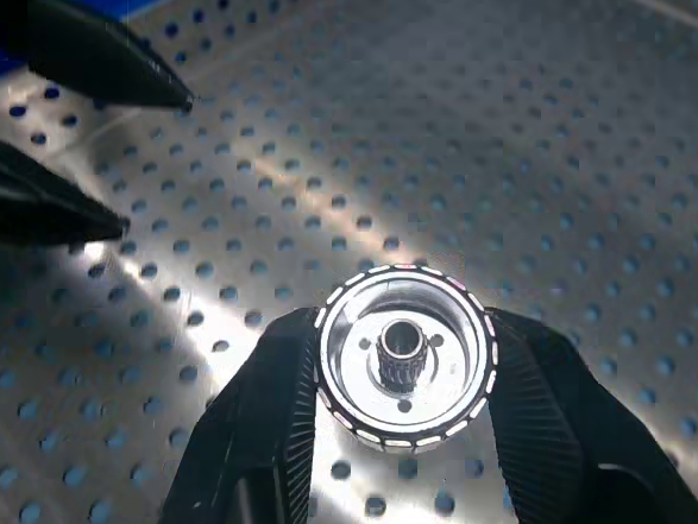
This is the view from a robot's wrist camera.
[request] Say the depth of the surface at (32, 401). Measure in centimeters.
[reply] 18.4
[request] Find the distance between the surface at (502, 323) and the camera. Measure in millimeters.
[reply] 86
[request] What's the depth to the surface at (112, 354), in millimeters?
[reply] 191
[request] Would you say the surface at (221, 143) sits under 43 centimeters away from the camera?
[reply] yes
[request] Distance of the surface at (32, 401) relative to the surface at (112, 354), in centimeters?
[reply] 3.5
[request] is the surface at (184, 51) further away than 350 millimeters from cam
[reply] no
